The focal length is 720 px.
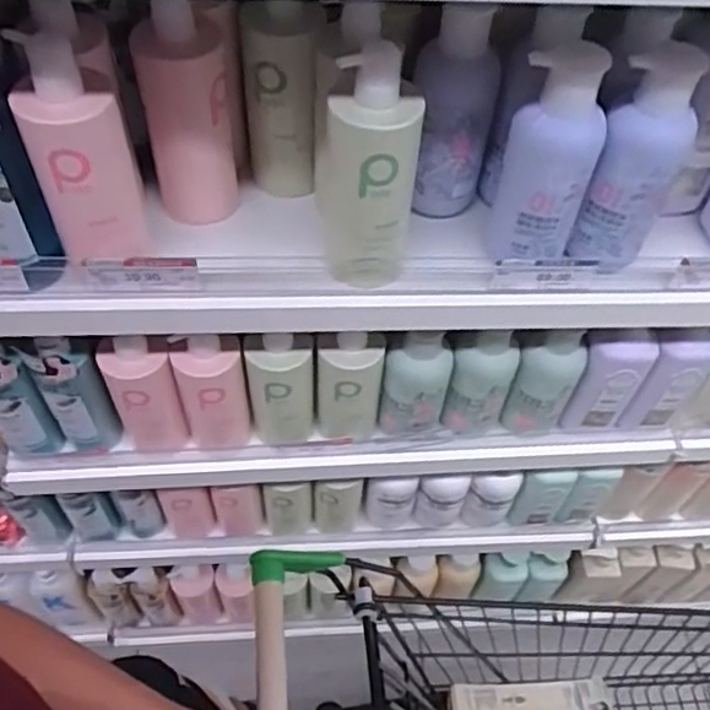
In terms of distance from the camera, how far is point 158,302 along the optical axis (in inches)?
26.96

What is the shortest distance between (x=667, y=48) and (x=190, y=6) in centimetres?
39.8

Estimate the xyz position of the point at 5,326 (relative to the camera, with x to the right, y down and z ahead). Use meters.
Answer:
(-0.327, -0.025, 0.680)

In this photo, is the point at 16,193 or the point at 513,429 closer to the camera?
the point at 16,193

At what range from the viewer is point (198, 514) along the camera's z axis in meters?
1.155

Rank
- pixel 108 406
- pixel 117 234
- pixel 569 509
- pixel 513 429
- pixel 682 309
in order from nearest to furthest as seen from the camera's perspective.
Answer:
pixel 117 234, pixel 682 309, pixel 108 406, pixel 513 429, pixel 569 509

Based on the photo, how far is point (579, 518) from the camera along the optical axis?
1.204m

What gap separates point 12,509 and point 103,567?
7.10 inches

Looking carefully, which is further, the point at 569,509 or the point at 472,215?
the point at 569,509

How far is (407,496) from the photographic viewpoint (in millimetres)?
1113

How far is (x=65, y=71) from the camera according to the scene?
1.849 ft

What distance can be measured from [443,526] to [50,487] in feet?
2.007

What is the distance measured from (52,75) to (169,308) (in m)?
0.214

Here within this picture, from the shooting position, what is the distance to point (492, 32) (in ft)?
2.135

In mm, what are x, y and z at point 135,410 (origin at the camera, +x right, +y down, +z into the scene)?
(-252, 64, 825)

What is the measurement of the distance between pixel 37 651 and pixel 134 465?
1.428 feet

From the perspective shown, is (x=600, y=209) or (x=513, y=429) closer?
(x=600, y=209)

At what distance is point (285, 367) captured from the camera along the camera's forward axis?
803 mm

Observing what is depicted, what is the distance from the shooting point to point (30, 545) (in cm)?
114.0

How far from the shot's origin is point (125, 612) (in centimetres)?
132.5

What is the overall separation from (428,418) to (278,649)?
36.2cm

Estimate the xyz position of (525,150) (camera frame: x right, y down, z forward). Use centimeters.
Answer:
(14.6, -17.4, 63.4)

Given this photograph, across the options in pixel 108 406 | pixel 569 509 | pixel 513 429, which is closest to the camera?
pixel 108 406
